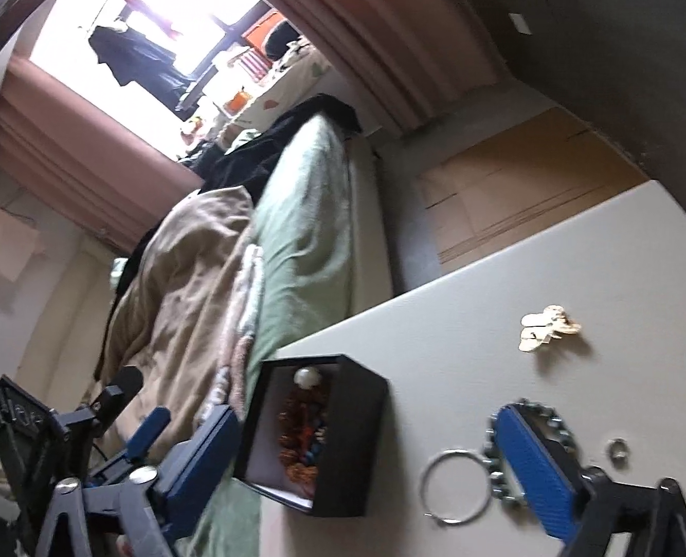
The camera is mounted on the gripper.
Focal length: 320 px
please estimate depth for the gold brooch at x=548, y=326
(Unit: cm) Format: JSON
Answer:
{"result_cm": 17.4}
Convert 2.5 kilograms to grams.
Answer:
2.5 kilograms is 2,500 grams.
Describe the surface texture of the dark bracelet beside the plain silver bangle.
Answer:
It is bumpy, made up of a row of small round shiny beads.
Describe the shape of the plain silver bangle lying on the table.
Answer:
It is a thin round ring.
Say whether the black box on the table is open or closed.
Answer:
open
